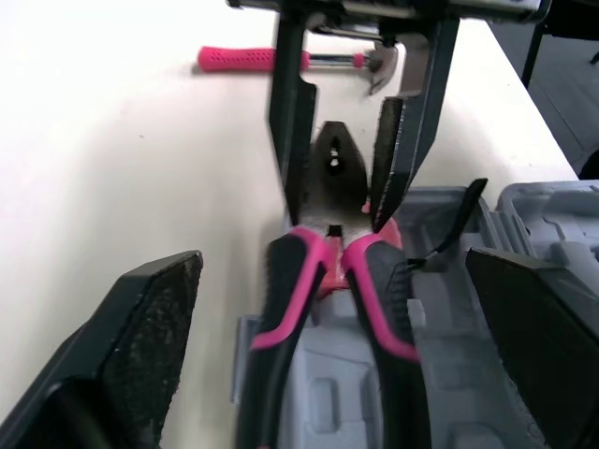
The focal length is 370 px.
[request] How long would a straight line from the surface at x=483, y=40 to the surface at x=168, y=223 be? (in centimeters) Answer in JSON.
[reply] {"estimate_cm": 32}
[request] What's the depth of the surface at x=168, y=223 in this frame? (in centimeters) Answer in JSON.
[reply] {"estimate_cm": 24}
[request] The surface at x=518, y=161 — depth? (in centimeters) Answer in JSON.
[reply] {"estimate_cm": 26}
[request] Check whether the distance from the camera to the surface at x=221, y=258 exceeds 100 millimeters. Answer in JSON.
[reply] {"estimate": true}
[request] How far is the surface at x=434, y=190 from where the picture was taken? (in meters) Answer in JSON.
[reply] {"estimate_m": 0.22}
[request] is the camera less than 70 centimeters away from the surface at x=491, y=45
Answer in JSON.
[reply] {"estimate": true}
